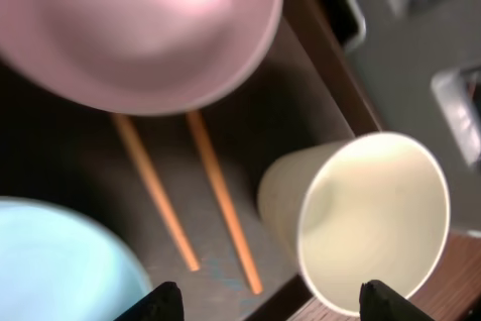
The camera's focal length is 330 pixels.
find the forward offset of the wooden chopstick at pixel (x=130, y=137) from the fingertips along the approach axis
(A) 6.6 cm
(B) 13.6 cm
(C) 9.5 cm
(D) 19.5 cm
C
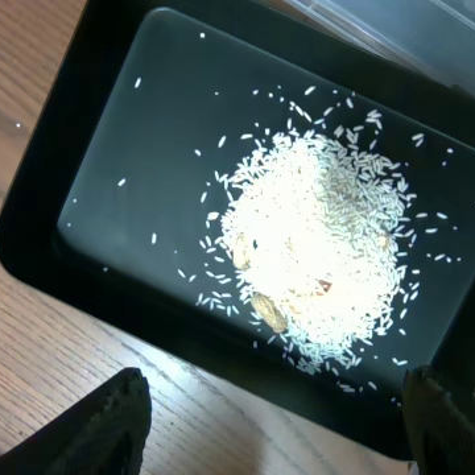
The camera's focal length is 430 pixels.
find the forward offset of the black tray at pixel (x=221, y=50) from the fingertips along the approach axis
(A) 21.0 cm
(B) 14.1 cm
A
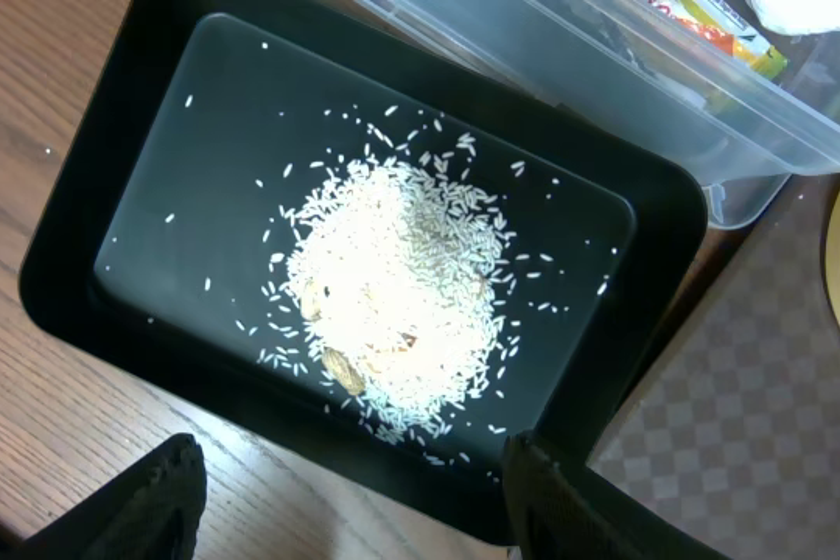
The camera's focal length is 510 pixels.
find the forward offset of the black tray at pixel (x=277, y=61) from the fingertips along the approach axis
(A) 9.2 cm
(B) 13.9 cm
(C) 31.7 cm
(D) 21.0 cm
D
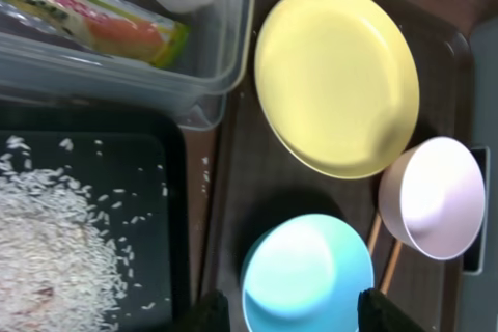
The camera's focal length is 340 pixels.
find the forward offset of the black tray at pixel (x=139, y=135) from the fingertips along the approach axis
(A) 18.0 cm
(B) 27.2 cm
A
